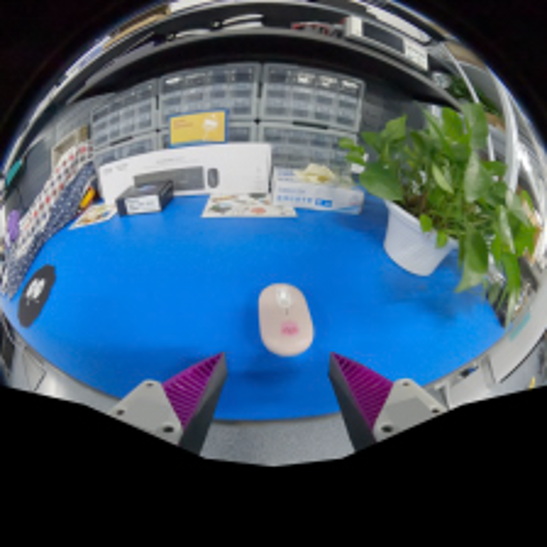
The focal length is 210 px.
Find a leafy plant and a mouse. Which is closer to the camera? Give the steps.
Leafy plant: at (440, 174), depth: about 18.1 cm
Mouse: at (284, 311), depth: about 23.6 cm
Comparison: 18.1 < 23.6
Closer: leafy plant
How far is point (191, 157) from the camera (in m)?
0.459
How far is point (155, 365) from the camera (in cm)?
19.8
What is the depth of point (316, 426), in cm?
82.0
